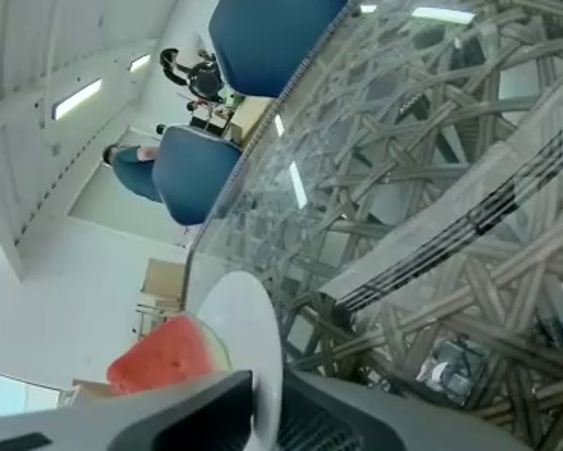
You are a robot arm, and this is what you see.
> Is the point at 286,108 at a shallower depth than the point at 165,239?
Yes.
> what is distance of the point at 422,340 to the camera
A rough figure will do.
8 centimeters.
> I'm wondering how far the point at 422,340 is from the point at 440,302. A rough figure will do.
2 centimeters.
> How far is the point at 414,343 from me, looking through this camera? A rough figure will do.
8 centimeters.
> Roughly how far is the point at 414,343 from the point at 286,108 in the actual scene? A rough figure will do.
28 centimeters.
